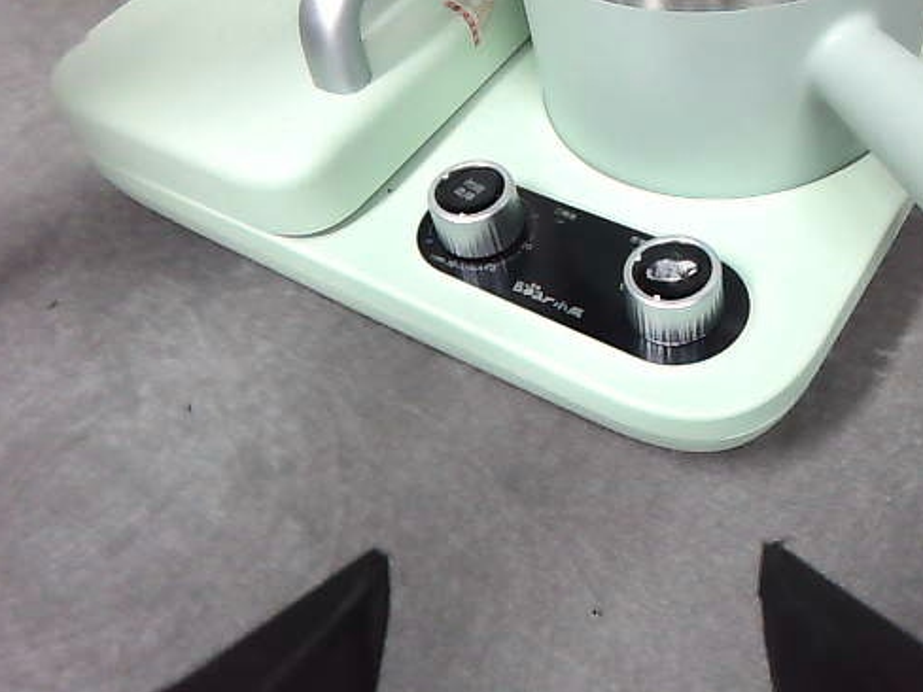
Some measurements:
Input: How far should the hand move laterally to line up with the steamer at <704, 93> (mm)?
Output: Right by 44 mm
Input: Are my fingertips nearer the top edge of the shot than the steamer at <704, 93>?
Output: No
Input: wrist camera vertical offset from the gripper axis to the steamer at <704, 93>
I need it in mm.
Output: Up by 56 mm
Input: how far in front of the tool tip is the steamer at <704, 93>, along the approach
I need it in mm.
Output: 194 mm
